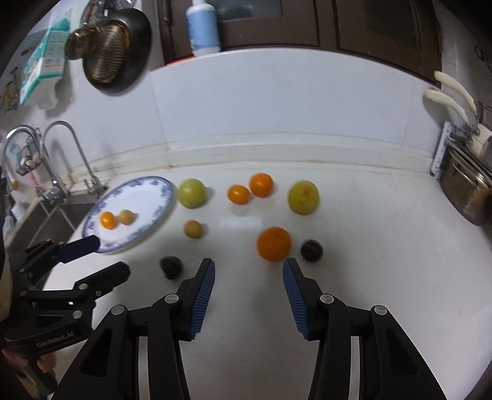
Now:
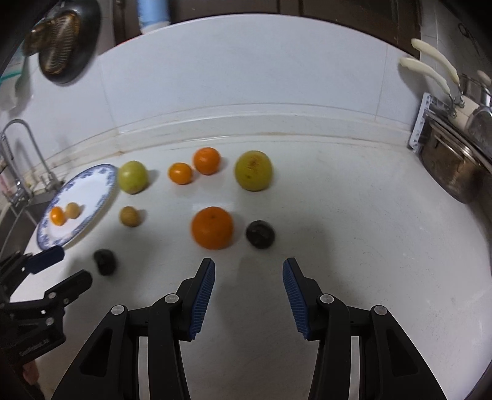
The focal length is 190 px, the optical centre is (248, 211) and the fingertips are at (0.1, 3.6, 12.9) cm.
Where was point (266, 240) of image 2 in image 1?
[316, 255]
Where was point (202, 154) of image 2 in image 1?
[258, 179]
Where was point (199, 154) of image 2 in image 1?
[255, 179]
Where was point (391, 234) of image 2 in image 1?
[410, 254]
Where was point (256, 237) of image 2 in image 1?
[309, 253]
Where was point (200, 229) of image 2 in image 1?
[266, 244]
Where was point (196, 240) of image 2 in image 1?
[260, 254]
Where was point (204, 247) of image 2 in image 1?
[266, 259]
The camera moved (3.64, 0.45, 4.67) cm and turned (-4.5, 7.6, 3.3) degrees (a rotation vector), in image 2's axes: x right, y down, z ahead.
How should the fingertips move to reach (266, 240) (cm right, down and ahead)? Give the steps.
Match in image 1: (316, 255)
Lens distortion: too large to triangulate
Estimated depth ≈ 16.8 cm
Right of the camera = (x − centre x) × depth ÷ focal length = (266 − 248) × 16.8 ÷ 190 = 1.6 cm
Down from the camera = (y − centre y) × depth ÷ focal length = (240 − 211) × 16.8 ÷ 190 = 2.6 cm
Offset = (right, down, depth) − fingertips = (1.6, 2.6, 16.8) − (0.1, 3.6, 12.9) = (1.5, -1.0, 3.9) cm
Is that point where the fingertips would close? no
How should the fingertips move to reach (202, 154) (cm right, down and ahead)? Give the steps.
Match in image 1: (258, 179)
Lens distortion: too large to triangulate
Estimated depth ≈ 24.8 cm
Right of the camera ≈ -6.3 cm
Down from the camera ≈ -7.8 cm
Offset = (right, down, depth) − fingertips = (-6.3, -7.8, 24.8) − (0.1, 3.6, 12.9) = (-6.4, -11.4, 11.9) cm
Is that point where the fingertips would close? no
